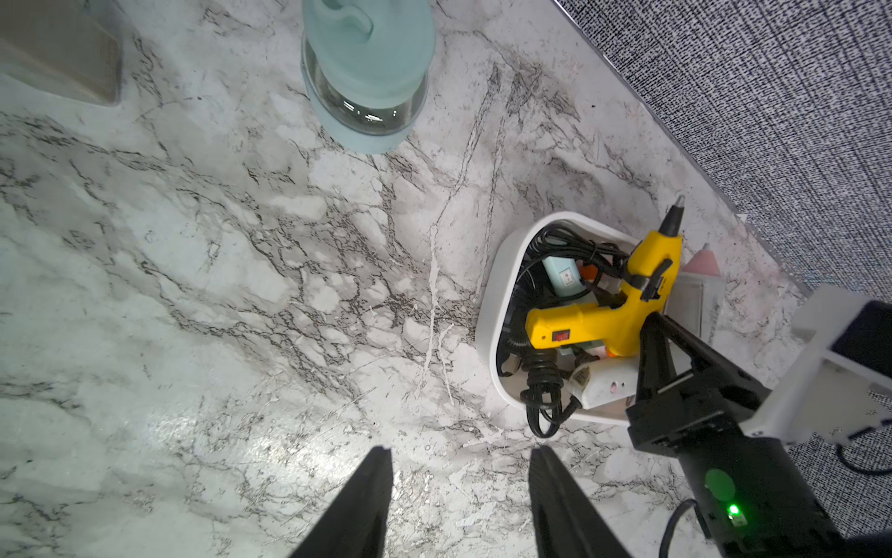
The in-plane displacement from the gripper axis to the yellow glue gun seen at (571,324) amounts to 0.092m right and 0.051m down.
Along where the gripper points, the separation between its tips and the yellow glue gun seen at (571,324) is 0.146m.
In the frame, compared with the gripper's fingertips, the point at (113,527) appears lower.
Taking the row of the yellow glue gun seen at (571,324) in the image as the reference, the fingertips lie below it.
